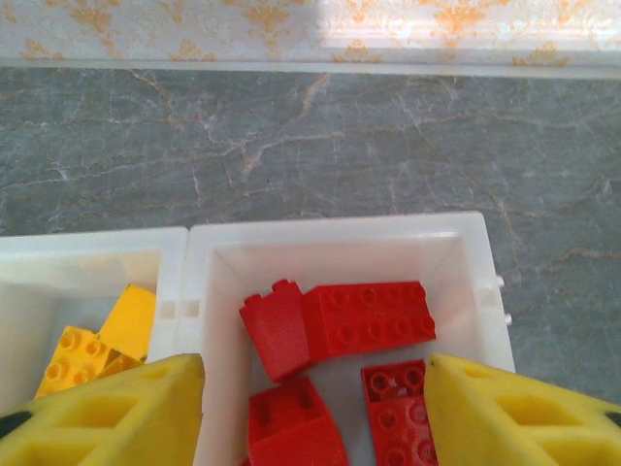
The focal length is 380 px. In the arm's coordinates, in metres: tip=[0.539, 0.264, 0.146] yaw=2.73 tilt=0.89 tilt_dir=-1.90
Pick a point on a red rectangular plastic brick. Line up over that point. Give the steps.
Red rectangular plastic brick: pixel (350, 319)
Where the gripper would land: (339, 388)
Gap right in the image ≈ 0.009 m
Gap up in the image ≈ 0.027 m
Image right, in the arm's axes = (cos(yaw), sin(yaw)) = (cos(2.73), sin(2.73)) = (-0.916, 0.400)
Image up, in the arm's axes = (-sin(yaw), cos(yaw)) = (-0.400, -0.916)
Move = gap right × image right + gap up × image up = 0.009 × (-0.916, 0.400) + 0.027 × (-0.400, -0.916) = (-0.019, -0.021) m
Goal = tip + move = (0.539, 0.264) + (-0.019, -0.021) = (0.520, 0.243) m
Distance to move = √((-0.019)² + (-0.021)²) = 0.028 m
Lined up to begin with (within 0.02 m)? 0.028 ≥ 0.02, so no
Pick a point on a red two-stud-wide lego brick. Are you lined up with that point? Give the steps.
Red two-stud-wide lego brick: pixel (292, 427)
Where the gripper would land: (339, 388)
Gap right in the image ≈ -0.015 m
Gap up in the image ≈ -0.016 m
Image right, in the arm's axes = (cos(yaw), sin(yaw)) = (cos(2.73), sin(2.73)) = (-0.916, 0.400)
Image up, in the arm's axes = (-sin(yaw), cos(yaw)) = (-0.400, -0.916)
Move = gap right × image right + gap up × image up = -0.015 × (-0.916, 0.400) + (-0.016) × (-0.400, -0.916) = (0.020, 0.009) m
Goal = tip + move = (0.539, 0.264) + (0.020, 0.009) = (0.559, 0.273) m
Distance to move = √(0.020² + 0.009²) = 0.022 m
Lined up (within 0.02 m)? 0.022 ≥ 0.02, so no
